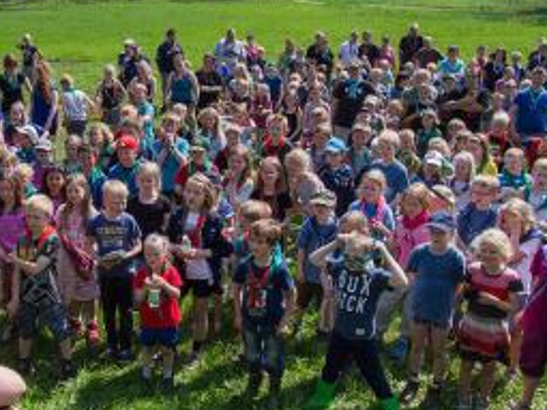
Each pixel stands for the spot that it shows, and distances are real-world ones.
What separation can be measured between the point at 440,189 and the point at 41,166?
199 inches

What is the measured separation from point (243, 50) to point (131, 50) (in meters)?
3.16

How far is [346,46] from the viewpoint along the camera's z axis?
18605 mm

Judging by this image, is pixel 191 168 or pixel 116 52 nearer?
pixel 191 168

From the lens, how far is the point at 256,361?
6.78 metres

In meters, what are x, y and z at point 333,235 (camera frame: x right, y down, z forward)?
(0.54, 0.29, 7.39)

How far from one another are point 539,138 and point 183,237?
22.7 feet

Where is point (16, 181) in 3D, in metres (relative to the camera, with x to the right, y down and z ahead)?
(-2.58, -0.24, 7.31)

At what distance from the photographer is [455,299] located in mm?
6869

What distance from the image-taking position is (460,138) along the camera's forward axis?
9945 millimetres

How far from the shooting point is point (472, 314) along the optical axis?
6592 mm

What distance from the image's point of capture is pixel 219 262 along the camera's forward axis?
7.82 metres

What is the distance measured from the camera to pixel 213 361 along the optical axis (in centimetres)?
747

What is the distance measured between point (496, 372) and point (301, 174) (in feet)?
9.59

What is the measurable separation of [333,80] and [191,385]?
9512 millimetres

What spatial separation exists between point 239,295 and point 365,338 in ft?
4.64

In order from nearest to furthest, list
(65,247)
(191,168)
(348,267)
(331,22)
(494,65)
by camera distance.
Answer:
1. (348,267)
2. (65,247)
3. (191,168)
4. (494,65)
5. (331,22)

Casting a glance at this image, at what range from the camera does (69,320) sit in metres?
7.60

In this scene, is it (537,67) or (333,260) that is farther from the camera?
(537,67)

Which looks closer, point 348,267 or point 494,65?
point 348,267

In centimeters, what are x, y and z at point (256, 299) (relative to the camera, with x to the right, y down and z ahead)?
(-17, 83, 674)

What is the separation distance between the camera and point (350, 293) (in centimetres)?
625

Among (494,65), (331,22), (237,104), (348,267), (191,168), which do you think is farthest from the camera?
(331,22)
